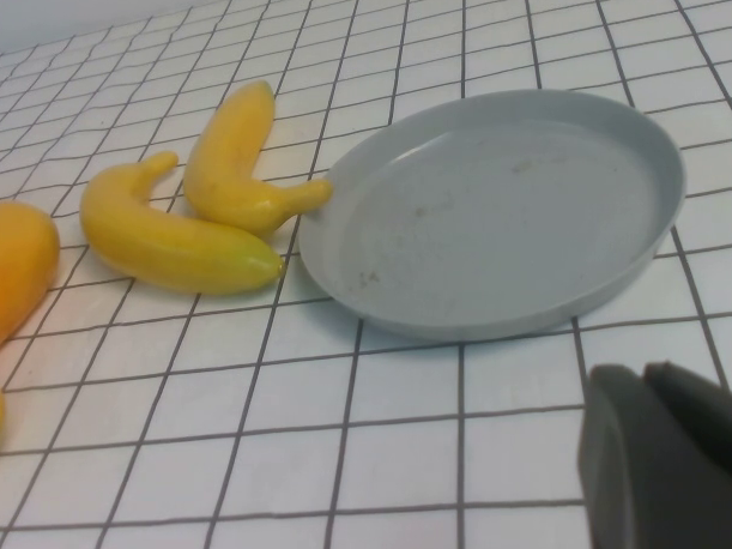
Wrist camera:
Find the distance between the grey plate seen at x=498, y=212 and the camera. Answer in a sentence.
The grey plate seen at x=498, y=212 sits about 37.7 cm away.

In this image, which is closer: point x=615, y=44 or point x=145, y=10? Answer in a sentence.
That would be point x=615, y=44.

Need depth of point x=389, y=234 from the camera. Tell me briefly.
About 39.1 cm from the camera.

